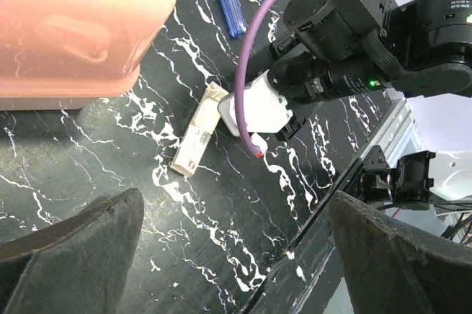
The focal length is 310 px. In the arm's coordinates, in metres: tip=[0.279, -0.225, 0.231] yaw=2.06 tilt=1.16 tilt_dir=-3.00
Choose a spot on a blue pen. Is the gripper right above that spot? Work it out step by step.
Blue pen: at (231, 7)
Where the gripper would land: (105, 200)
Error right in the picture ≈ 0.143 m
Error up in the picture ≈ 0.266 m
Picture right, in the arm's axes = (cos(yaw), sin(yaw)) = (cos(2.06), sin(2.06)) = (-0.470, 0.883)
Picture up, in the arm's axes = (-sin(yaw), cos(yaw)) = (-0.883, -0.470)
Move = error right · picture right + error up · picture up = 0.143 · (-0.470, 0.883) + 0.266 · (-0.883, -0.470) = (-0.302, 0.001) m
New position = tip + move = (0.279, -0.225) + (-0.302, 0.001) = (-0.023, -0.224) m
Length of the move = √((-0.302)² + 0.001²) = 0.302 m
Lined up (within 0.02 m)? 0.302 ≥ 0.02, so no
